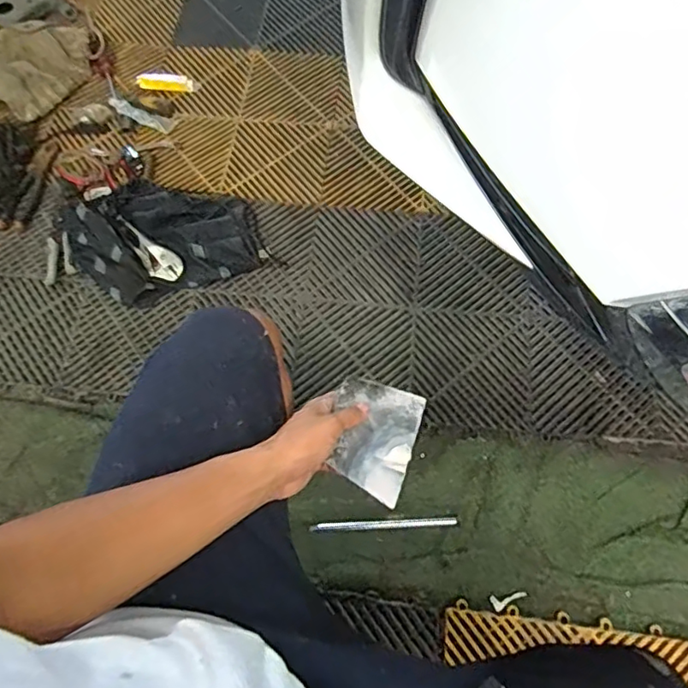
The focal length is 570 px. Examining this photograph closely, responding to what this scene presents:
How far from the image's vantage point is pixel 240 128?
3.771ft

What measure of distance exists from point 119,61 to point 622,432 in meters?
1.229

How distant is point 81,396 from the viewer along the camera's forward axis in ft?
3.214

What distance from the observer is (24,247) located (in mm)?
1053

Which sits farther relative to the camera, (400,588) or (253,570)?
(400,588)

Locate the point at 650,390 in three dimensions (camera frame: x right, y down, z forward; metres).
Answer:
(0.496, 0.073, 0.903)

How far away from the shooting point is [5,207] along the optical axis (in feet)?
3.564

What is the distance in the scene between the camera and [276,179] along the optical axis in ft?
3.637

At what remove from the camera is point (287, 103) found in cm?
116.5

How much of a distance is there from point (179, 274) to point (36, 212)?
1.039 feet

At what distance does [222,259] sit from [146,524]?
62.7 cm

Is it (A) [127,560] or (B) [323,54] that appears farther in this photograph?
(B) [323,54]

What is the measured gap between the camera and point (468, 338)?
3.194 feet

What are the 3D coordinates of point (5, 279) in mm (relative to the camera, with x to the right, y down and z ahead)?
(-605, -120, 1038)

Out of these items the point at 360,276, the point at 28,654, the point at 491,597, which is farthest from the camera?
the point at 360,276

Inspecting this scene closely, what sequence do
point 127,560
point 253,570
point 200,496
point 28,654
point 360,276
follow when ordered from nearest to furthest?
point 28,654, point 127,560, point 200,496, point 253,570, point 360,276

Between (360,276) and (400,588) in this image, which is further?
(360,276)

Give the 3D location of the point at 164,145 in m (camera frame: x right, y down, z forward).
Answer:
(-0.357, -0.400, 1.119)

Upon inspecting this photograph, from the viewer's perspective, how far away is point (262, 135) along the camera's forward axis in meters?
1.147

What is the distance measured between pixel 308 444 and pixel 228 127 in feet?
2.707

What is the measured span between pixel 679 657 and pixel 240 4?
150.3 cm

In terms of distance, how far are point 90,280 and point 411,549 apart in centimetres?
70.4

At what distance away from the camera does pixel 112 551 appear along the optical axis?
0.450 meters
